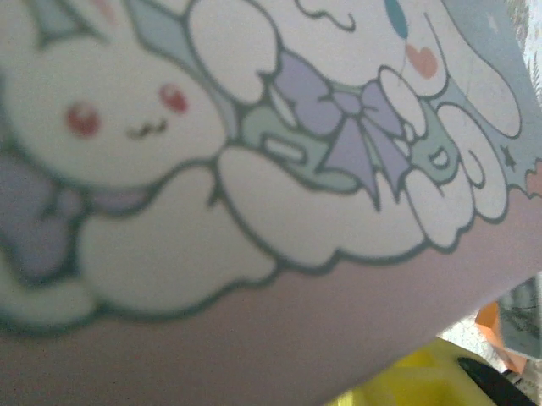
[INFO] the surface at (295,67)–the surface at (277,140) distance: 1.8 cm
[INFO] sensor-to-surface at (230,44) distance: 6.3 cm
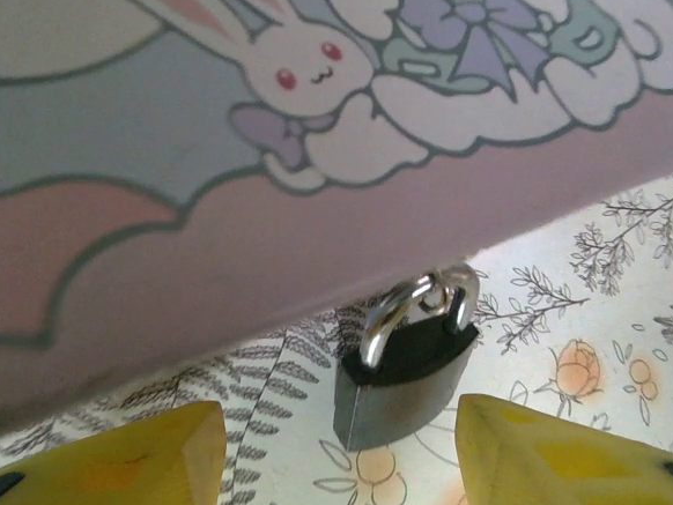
[INFO] the surface at (58,487)–the surface at (527,380) distance: 11.9 cm
[INFO] sensor-to-surface at (527,380) distance: 13.3 cm
